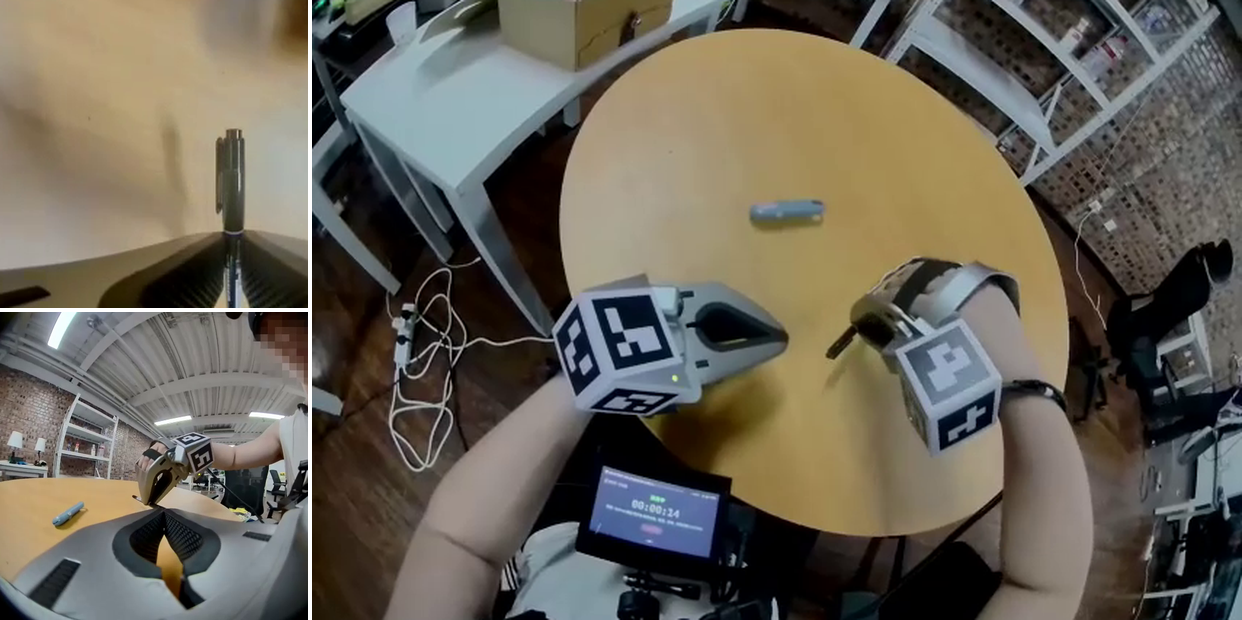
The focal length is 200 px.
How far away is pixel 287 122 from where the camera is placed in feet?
0.403

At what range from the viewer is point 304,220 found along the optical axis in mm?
131

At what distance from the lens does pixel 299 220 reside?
5.18 inches

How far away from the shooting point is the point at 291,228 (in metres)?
0.134

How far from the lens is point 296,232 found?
0.134 metres

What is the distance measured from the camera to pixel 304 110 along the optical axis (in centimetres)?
11.9

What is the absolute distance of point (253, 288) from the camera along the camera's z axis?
8.9cm

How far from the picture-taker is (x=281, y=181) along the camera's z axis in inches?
5.09

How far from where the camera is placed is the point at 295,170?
12.6 cm
